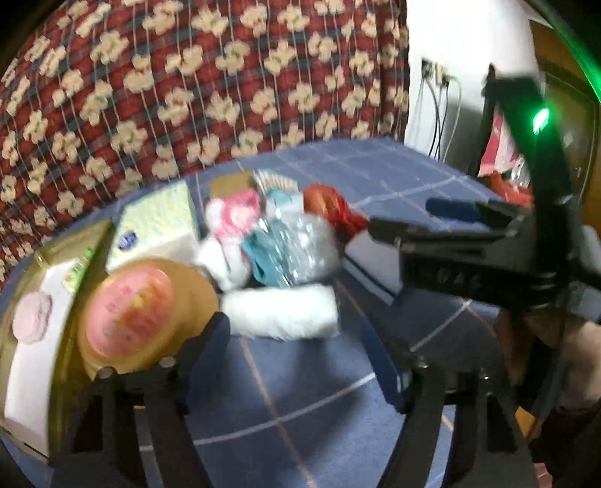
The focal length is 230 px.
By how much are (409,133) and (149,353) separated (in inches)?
33.37

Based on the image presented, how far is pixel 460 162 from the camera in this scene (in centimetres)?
69.3

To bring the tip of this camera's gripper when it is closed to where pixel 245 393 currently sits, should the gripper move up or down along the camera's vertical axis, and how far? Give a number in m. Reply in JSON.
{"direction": "down", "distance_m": 0.056}

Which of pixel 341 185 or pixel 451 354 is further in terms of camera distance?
pixel 341 185

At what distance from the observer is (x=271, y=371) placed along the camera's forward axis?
0.143 m

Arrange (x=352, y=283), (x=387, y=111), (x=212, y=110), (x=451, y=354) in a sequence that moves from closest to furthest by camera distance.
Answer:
(x=451, y=354)
(x=352, y=283)
(x=212, y=110)
(x=387, y=111)

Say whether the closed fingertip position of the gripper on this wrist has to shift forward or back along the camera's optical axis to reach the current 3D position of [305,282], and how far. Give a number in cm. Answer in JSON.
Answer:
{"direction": "forward", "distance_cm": 4.5}

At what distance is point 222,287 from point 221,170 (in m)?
0.331

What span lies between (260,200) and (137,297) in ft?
0.501

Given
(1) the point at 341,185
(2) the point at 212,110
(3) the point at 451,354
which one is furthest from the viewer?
(2) the point at 212,110

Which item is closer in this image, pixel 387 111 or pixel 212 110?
pixel 212 110

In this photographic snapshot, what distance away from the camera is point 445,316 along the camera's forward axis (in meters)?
0.162

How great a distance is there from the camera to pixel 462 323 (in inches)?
6.03

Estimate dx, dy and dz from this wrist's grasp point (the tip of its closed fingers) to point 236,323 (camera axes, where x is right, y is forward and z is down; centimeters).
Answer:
(-3.8, 1.7, 1.1)

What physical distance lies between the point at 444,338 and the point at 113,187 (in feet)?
1.905

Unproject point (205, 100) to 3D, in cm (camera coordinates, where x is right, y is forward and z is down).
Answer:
(-17.3, 34.9, -30.6)

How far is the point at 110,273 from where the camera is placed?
161 mm

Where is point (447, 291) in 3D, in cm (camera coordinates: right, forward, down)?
(7.2, 9.0, 1.7)

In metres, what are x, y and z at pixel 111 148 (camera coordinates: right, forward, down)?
(-0.353, 0.301, -0.210)

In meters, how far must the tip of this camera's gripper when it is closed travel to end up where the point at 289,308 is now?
0.014

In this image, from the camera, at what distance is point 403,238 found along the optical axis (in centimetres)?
12.8

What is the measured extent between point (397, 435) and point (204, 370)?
0.122 meters

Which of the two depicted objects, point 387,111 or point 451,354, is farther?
point 387,111

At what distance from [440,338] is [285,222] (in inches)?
6.27

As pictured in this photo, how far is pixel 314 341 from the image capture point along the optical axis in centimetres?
15.9

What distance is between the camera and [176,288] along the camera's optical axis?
134 millimetres

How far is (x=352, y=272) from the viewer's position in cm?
19.3
